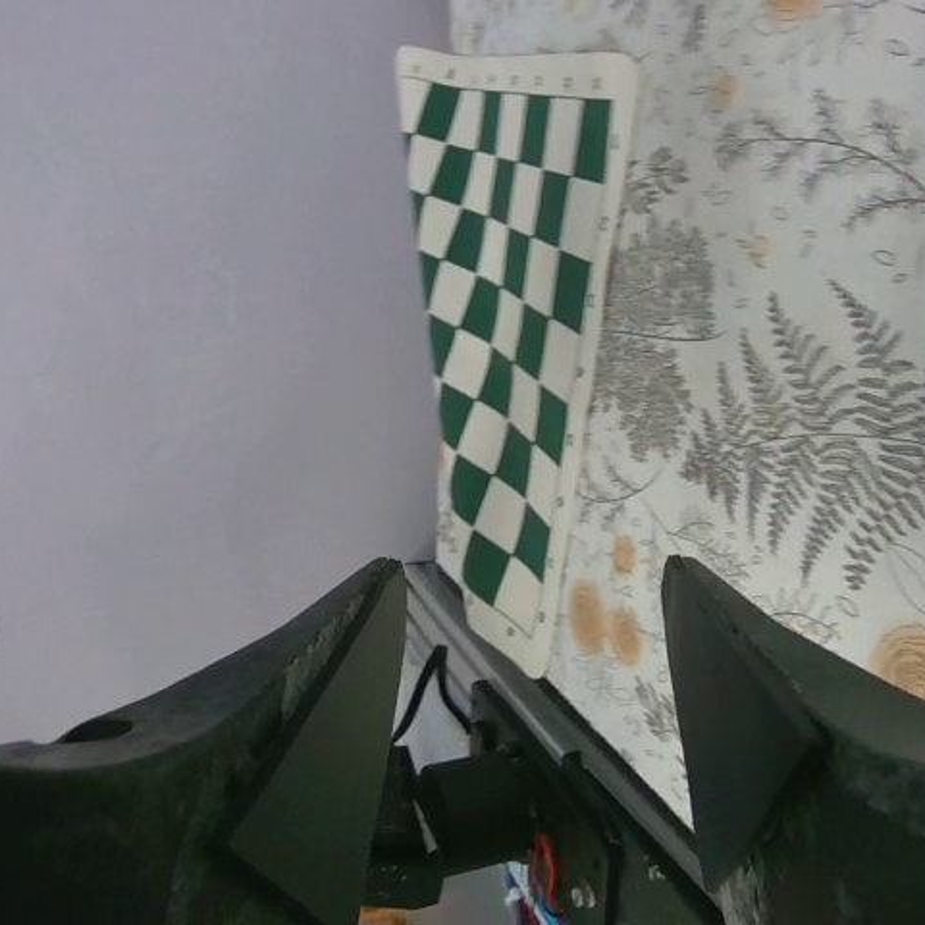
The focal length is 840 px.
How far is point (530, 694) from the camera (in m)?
0.51
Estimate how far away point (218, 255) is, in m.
0.64
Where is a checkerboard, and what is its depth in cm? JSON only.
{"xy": [515, 124], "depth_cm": 48.7}
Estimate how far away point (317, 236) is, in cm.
66.9
